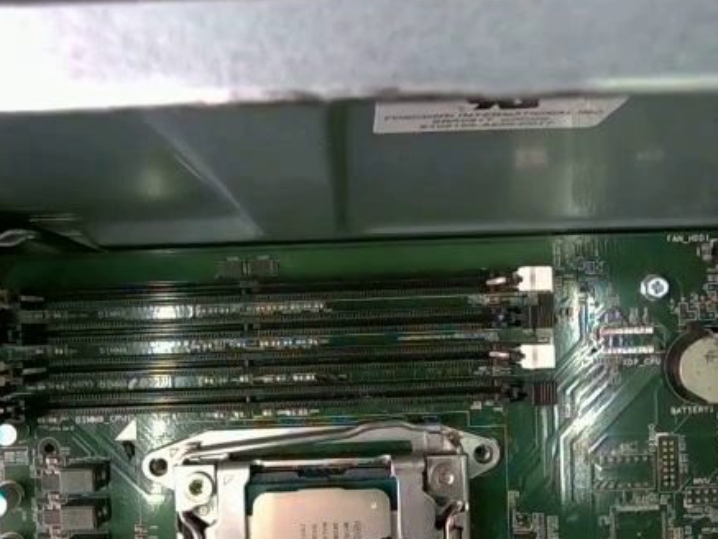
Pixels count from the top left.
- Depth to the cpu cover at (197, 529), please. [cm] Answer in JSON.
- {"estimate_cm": 17.8}
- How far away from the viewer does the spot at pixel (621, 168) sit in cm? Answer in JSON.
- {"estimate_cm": 11.5}
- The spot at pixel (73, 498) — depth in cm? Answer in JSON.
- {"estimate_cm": 18.2}
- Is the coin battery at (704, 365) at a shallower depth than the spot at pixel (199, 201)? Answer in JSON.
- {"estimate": false}
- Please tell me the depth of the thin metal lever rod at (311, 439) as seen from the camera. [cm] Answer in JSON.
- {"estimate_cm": 18.2}
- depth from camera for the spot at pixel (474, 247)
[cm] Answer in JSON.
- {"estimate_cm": 18.9}
